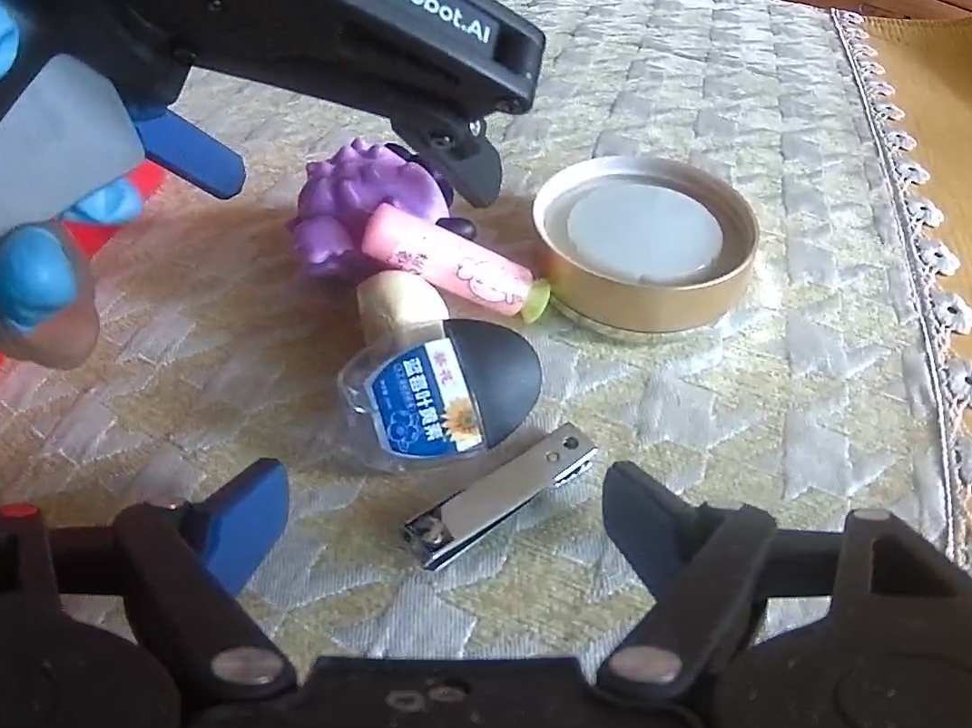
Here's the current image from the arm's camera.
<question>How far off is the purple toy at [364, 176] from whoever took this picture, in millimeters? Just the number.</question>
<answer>208</answer>
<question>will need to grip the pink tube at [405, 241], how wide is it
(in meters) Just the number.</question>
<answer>0.017</answer>
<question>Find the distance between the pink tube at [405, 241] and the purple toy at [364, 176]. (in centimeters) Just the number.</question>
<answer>3.0</answer>
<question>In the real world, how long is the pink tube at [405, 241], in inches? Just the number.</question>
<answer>2.3</answer>
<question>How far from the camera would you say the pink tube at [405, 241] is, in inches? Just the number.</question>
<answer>7.6</answer>
